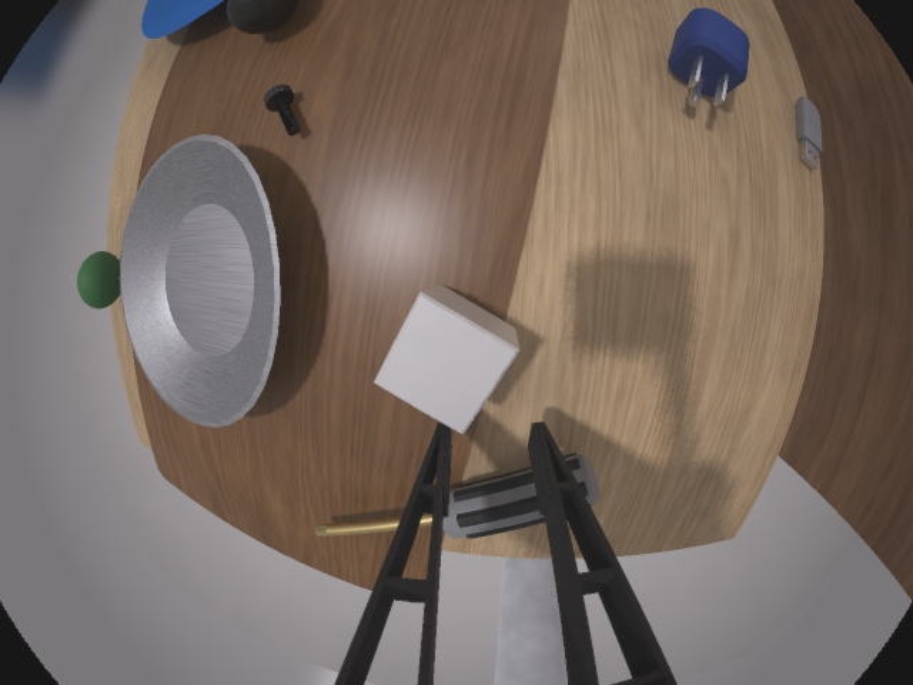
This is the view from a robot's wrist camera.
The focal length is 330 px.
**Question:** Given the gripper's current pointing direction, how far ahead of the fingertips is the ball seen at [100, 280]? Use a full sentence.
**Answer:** Only counting the approach direction, the ball seen at [100, 280] is forward of the fingertip plane by 3.5 cm.

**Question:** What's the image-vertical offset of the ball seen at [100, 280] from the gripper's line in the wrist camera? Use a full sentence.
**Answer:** The gripper's vertical error to the ball seen at [100, 280], expressed in its own frame, is 6.5 cm up.

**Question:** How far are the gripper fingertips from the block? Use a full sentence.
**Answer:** Measured from the fingertips, the block is 4.0 cm away.

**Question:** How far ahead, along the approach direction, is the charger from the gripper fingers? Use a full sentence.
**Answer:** The approach depth from the fingertips to the charger is about 3.1 cm.

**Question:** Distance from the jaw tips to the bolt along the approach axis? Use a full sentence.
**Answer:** Along the gripper's pointing direction, the bolt lies ahead of the fingertips by 5.2 cm.

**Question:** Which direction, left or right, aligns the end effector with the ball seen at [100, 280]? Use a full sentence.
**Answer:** For alignment with the ball seen at [100, 280], the direction of travel is left.

